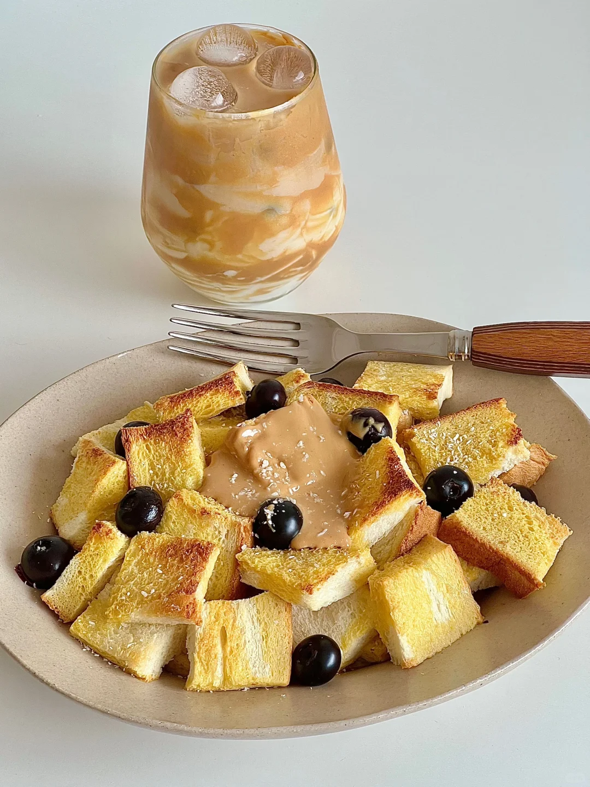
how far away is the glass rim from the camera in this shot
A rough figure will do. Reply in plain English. From the viewpoint of this photo, the glass rim is 507 mm away.
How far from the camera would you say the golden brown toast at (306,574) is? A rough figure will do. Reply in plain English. From the viewpoint of this photo, the golden brown toast at (306,574) is 434 mm away.
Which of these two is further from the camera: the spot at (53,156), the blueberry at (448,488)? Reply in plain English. Of the spot at (53,156) and the blueberry at (448,488), the one sitting further away is the spot at (53,156).
